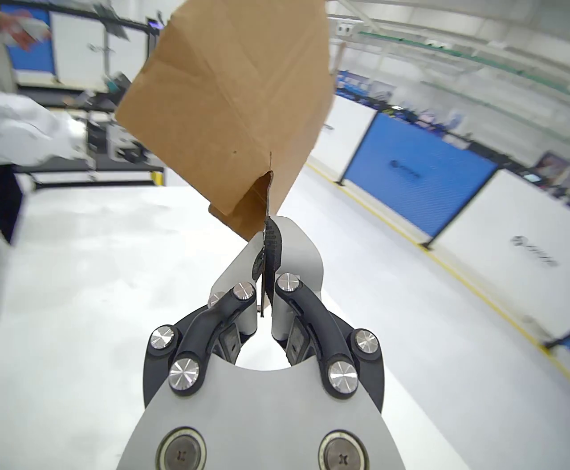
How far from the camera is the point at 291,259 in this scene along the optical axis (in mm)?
97

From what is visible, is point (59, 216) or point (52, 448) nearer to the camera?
point (52, 448)

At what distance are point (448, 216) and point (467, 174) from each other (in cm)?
46.8

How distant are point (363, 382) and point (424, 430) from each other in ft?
1.59

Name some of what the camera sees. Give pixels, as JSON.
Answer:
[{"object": "flattened carton", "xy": [231, 111]}]

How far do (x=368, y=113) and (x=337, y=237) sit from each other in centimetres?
179.4

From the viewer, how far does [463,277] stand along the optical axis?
7.063ft

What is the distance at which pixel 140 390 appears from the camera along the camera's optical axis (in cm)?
29.4

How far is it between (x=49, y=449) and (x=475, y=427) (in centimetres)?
182.6

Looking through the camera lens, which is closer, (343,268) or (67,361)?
(67,361)

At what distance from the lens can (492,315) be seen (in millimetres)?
1827

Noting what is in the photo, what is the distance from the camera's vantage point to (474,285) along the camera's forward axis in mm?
2103

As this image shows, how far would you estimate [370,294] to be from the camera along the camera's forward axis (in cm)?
157.6

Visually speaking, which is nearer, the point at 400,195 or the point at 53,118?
the point at 53,118

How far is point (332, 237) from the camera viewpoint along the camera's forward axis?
2009 millimetres

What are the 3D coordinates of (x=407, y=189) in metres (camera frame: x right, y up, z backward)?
(1.665, 0.526, -2.479)

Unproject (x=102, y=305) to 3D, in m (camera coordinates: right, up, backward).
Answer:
(-0.286, -0.124, -0.367)

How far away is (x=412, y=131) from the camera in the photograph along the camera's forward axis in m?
2.31
